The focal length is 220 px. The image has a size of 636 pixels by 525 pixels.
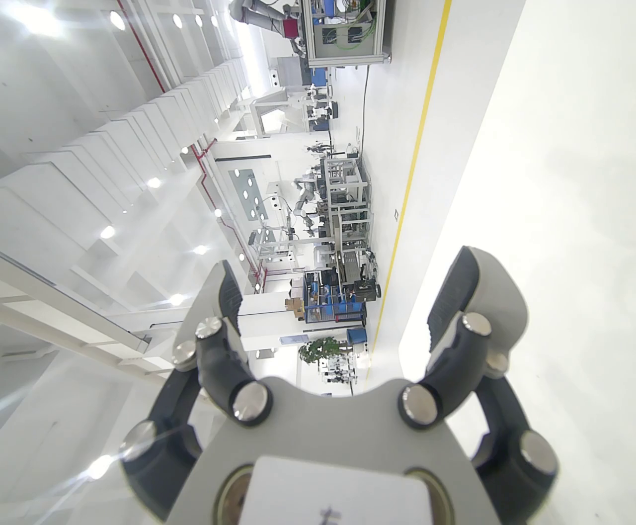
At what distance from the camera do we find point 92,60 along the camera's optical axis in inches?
101.66

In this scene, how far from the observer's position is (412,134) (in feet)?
7.024

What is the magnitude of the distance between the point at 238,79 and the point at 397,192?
495.1cm

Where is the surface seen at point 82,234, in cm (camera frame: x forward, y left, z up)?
(217.1, 249.8, 10.1)

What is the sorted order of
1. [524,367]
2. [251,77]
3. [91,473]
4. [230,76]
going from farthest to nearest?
[251,77] > [230,76] > [91,473] > [524,367]

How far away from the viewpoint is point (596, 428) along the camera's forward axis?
7.62 inches

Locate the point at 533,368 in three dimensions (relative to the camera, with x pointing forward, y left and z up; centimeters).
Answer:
(25.5, -22.6, -14.2)

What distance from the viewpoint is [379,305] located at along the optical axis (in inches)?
166.17

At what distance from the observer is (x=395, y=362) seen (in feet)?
11.358

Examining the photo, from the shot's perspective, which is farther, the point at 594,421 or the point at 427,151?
the point at 427,151

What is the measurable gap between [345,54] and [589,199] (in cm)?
304.3

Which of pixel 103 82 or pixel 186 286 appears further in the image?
pixel 186 286

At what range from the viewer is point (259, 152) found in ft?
19.079

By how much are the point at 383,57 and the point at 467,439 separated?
10.438 feet

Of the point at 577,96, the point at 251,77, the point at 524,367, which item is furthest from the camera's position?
the point at 251,77

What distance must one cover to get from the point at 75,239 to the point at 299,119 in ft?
17.357

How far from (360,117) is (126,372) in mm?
6241

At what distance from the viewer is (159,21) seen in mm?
3133

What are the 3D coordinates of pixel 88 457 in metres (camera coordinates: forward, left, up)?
(3.289, 3.749, -3.196)

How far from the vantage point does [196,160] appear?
4.855 m

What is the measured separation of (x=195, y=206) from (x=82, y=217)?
292.4cm

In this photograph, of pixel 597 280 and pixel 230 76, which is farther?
pixel 230 76

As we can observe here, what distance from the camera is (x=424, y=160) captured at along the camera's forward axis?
1952 millimetres
